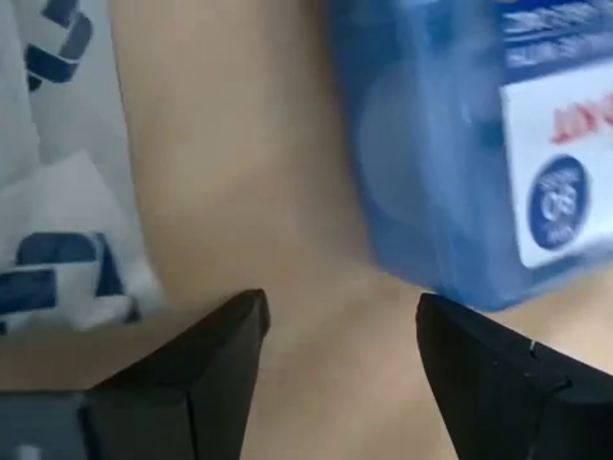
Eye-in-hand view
Q1. What distance is the blue box at [457, 288] from the camera at (cm)?
A1. 10.2 cm

Q2. How far back from the lens is pixel [506, 21] (cm)?
A2. 8.7 cm

Q3. How far away does pixel [512, 19] sit from the point where this was shot (cm)?
A3. 8.7 cm

Q4. Can you tell how far pixel [465, 406] is from the camera (cm)?
A4. 8.0 cm

Q5. Report the point-to-point distance between pixel [465, 406] and pixel [602, 303]. [cm]
A5. 14.5 cm

Q6. Out of pixel [213, 372] and pixel [602, 303], which one is the farther away?
A6. Pixel [602, 303]

Q7. Give the depth of pixel [445, 298] relative to the camera. [cm]
A7. 9.9 cm

Q8. how far between pixel [445, 298] and pixel [506, 21]
[cm]
A8. 6.2 cm

